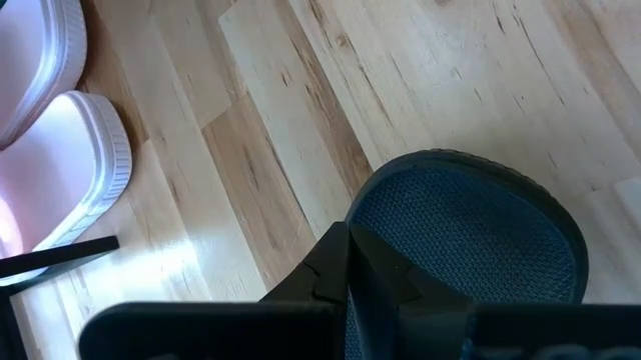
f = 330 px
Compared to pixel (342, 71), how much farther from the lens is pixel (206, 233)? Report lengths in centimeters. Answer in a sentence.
The depth offset of pixel (206, 233) relative to pixel (342, 71) is 4.7 centimeters.
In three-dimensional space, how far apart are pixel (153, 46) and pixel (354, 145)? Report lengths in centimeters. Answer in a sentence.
Pixel (354, 145) lies at a distance from pixel (153, 46) of about 15.9 centimeters.
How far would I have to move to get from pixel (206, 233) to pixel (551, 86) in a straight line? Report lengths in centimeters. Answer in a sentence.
The distance of pixel (206, 233) from pixel (551, 86) is about 19.5 centimeters.
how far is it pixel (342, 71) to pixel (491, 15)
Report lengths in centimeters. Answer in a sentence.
The 3D distance between pixel (342, 71) and pixel (491, 15) comes to 6.7 centimeters.
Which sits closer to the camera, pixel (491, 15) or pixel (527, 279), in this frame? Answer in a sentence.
Looking at pixel (491, 15) and pixel (527, 279), what sits nearer the lens is pixel (527, 279).
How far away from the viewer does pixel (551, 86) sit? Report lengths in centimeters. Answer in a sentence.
The camera is separated from pixel (551, 86) by 12.3 centimeters.
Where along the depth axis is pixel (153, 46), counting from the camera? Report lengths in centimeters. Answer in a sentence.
Pixel (153, 46) sits 21.7 centimeters from the camera.
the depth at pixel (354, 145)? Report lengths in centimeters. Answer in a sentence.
The scene depth at pixel (354, 145) is 16.0 centimeters.
